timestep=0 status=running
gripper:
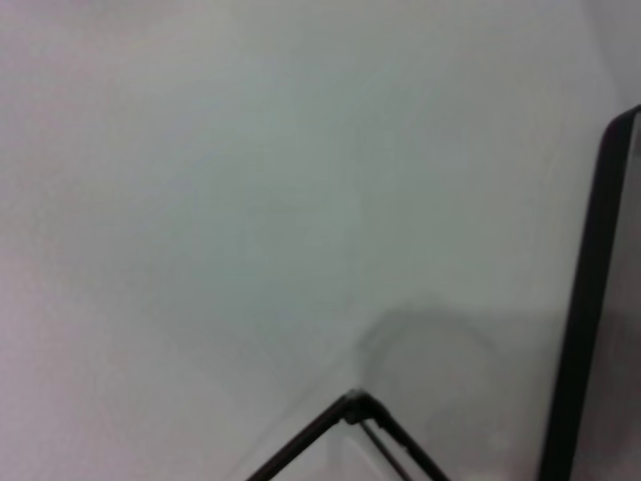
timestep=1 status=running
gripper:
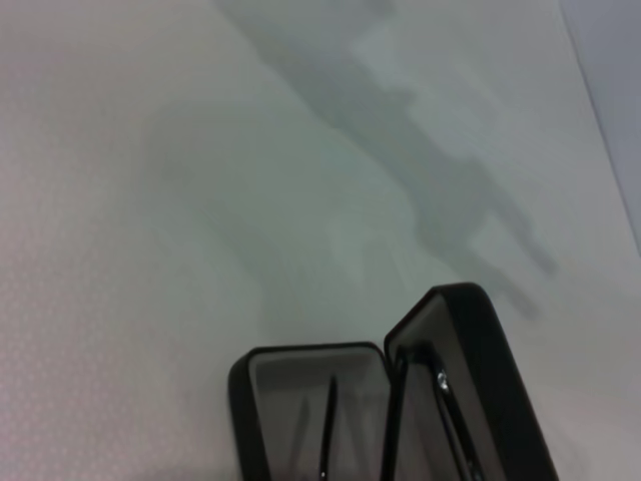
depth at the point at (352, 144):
333 millimeters
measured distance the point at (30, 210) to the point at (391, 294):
163 millimeters
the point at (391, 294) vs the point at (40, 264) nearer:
The point at (40, 264)
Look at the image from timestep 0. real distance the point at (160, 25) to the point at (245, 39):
28 millimeters
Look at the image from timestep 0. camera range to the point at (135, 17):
193 millimeters
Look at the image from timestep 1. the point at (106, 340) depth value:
215 millimeters
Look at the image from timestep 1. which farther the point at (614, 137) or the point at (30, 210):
The point at (614, 137)
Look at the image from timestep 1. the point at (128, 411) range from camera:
208 millimeters
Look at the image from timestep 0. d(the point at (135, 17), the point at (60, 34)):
23 millimeters
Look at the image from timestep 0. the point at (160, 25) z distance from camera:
195 millimeters
